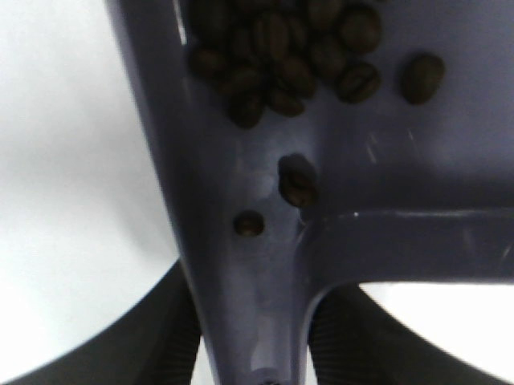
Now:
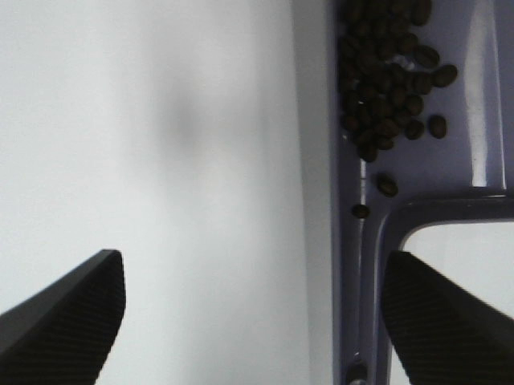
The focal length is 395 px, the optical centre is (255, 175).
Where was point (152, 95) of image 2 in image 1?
out of view
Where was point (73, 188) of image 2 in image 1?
out of view
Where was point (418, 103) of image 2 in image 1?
moved
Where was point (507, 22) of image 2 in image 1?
out of view
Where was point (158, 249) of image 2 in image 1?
out of view
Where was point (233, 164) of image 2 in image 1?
out of view
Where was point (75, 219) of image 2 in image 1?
out of view
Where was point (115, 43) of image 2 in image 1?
out of view
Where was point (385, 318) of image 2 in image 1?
on the gripper
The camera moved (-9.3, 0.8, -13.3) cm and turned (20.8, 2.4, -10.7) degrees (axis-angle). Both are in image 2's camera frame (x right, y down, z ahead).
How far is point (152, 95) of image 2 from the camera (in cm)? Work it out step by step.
In image 1: out of view, so can't triangulate
Estimated depth ≈ 21.4 cm
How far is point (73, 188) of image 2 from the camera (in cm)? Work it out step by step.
In image 1: out of view, so can't triangulate
Estimated depth ≈ 23.4 cm
